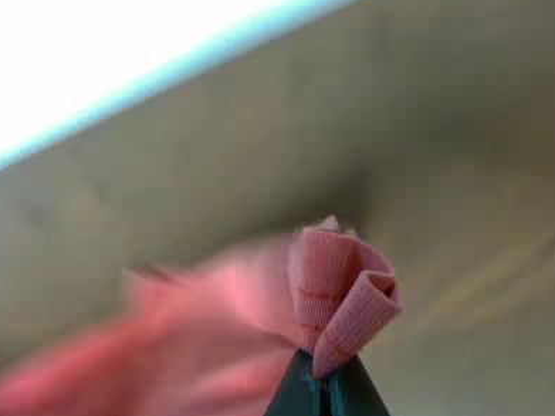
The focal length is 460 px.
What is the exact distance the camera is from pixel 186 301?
46.3cm

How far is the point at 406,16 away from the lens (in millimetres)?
468

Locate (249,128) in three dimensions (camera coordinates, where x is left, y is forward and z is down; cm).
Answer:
(2.9, 50.4, -8.6)

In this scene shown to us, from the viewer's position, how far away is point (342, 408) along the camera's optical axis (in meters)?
0.066

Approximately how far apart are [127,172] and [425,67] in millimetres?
353

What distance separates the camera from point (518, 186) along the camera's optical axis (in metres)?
0.364

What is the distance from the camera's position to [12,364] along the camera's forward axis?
1.729 ft

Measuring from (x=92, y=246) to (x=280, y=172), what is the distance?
0.235m

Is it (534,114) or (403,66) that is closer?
(534,114)

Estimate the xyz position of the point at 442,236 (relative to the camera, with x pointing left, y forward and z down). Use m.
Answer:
(-0.139, 0.377, 0.024)

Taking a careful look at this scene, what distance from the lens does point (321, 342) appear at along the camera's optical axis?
0.088 meters

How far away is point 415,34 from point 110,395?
0.470m

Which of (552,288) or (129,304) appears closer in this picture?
(552,288)

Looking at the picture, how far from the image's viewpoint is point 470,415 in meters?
0.324

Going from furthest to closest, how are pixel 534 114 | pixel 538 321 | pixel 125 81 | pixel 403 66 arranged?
pixel 125 81 > pixel 403 66 > pixel 534 114 > pixel 538 321

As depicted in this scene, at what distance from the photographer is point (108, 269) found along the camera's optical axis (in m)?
0.518

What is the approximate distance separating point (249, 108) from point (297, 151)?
0.086 m

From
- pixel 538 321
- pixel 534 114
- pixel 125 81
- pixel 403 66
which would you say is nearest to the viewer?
pixel 538 321

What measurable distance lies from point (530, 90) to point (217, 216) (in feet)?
1.047

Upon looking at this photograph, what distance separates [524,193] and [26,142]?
560 millimetres

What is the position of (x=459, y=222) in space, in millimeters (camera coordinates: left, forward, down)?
(-153, 375, 12)

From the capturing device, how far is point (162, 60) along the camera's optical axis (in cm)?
50.8

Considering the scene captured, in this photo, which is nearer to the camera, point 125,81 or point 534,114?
point 534,114
